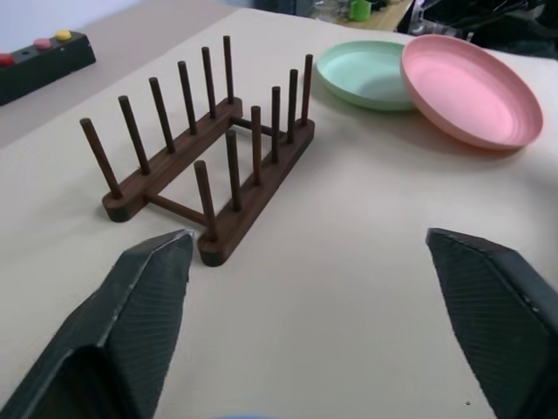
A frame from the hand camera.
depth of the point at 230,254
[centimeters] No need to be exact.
29 cm

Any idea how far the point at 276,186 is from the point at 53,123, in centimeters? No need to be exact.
31 cm

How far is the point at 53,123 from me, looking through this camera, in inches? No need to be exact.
17 in

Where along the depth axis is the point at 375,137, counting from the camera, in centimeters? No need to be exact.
41 cm

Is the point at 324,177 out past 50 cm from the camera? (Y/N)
N

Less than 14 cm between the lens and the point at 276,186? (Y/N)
N

